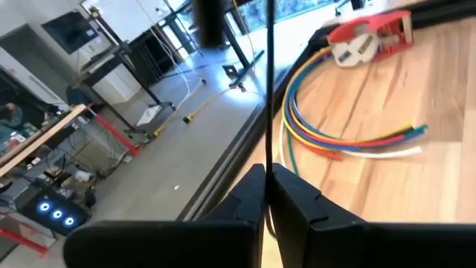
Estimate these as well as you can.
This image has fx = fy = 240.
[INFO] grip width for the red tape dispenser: 82 mm.
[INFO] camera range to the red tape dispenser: 419 mm.
